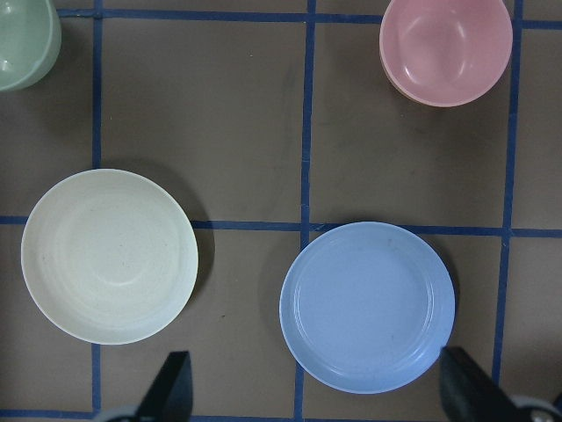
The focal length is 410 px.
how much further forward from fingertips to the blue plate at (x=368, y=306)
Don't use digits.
thirteen inches
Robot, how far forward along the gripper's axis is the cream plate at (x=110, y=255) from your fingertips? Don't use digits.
thirteen inches
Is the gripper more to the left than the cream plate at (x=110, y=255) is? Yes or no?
no
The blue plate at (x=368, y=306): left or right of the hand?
right
